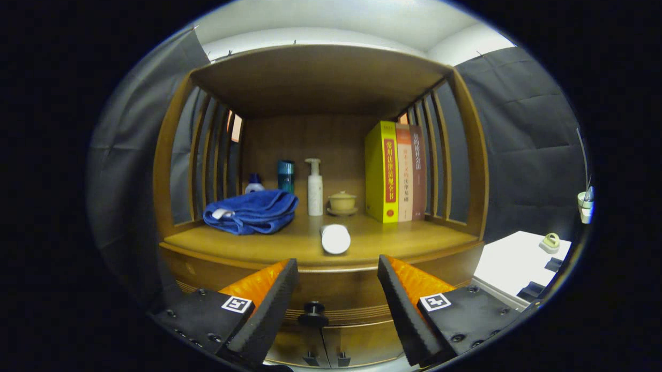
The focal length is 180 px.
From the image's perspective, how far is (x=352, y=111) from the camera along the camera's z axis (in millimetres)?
535

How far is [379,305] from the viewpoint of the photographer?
0.166 m

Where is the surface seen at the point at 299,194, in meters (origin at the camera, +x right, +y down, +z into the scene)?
(-0.102, 0.032, 0.570)

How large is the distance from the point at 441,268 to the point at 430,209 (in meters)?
0.235

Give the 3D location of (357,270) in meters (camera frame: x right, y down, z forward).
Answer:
(0.028, 0.106, 0.170)

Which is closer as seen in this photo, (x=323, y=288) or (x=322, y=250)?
(x=323, y=288)

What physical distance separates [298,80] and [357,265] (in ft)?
1.431

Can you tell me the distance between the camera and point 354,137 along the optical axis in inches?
22.27

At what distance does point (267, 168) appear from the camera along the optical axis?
0.566 m

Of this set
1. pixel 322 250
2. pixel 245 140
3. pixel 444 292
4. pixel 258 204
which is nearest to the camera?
pixel 444 292

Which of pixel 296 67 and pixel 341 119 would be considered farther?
pixel 341 119

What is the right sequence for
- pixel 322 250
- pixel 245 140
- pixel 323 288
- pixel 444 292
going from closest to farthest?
pixel 444 292, pixel 323 288, pixel 322 250, pixel 245 140

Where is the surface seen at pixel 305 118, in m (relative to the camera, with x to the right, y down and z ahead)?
(-0.091, -0.270, 0.563)

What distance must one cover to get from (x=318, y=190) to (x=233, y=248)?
1.133 ft

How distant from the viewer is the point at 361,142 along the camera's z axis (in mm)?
566

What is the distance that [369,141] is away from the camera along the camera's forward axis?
48.4 cm

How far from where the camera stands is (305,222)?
0.422 m

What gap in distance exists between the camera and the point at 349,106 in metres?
0.498

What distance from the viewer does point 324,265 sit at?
0.183 meters

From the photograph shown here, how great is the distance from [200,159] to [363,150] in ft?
1.588

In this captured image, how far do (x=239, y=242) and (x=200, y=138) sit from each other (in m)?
0.299

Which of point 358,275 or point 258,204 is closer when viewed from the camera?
point 358,275

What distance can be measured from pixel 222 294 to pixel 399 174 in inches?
15.77
